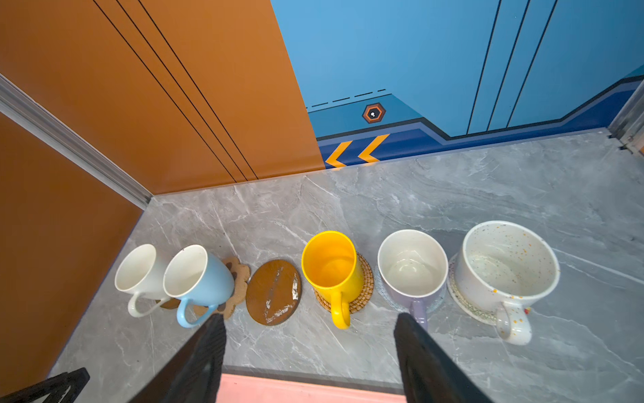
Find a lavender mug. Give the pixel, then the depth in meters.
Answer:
(411, 268), 0.382 meters

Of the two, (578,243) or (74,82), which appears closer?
(578,243)

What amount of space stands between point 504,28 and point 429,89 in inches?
4.85

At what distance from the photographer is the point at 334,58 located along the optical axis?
0.40m

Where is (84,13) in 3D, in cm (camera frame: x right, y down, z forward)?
(-39.7, -29.4, 35.5)

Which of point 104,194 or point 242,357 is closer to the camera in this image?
point 242,357

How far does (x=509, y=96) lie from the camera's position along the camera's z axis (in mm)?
436

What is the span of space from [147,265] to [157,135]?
0.30 metres

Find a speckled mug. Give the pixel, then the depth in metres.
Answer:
[506, 272], 0.345 metres

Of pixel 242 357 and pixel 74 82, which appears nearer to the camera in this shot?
pixel 242 357

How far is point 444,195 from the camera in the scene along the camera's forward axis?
454 millimetres

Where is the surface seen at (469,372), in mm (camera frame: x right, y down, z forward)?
(190, 206, 310)

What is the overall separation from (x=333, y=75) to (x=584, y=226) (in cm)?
46.1

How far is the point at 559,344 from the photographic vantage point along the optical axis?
0.30 m

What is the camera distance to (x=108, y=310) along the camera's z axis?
20.06 inches

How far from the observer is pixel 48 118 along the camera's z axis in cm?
51.2

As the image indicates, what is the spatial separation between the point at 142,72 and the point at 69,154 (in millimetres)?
350

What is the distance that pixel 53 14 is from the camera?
14.06 inches

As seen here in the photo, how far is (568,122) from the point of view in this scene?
1.544 feet
